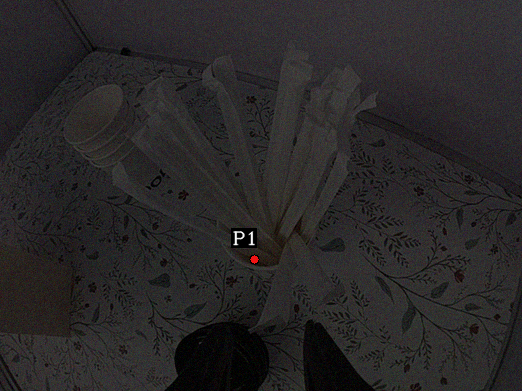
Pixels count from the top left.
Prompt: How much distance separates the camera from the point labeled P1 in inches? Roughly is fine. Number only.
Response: 9

